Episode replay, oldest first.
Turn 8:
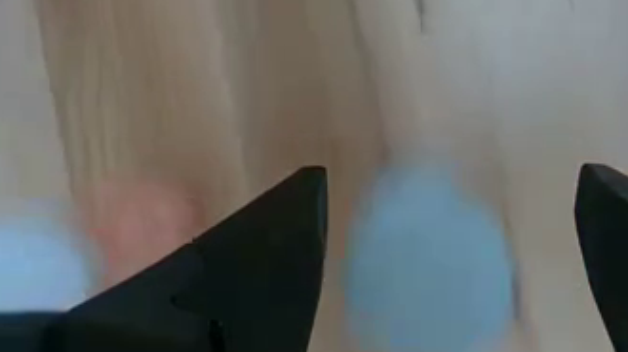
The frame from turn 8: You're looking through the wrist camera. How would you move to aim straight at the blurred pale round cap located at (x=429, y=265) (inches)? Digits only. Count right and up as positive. -0.2, -0.3
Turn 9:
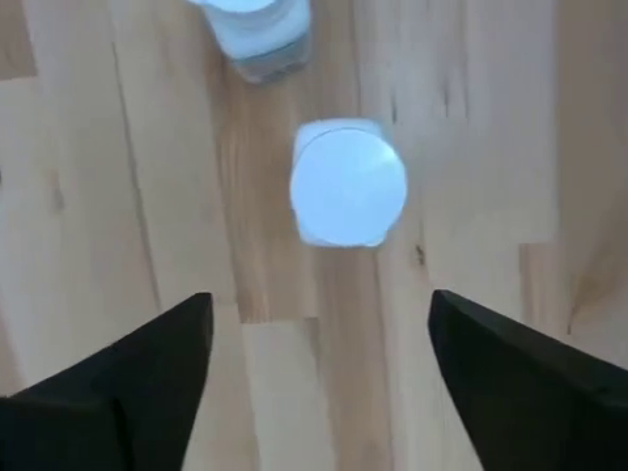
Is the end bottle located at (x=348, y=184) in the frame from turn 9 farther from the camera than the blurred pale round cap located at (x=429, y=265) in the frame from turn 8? Yes.
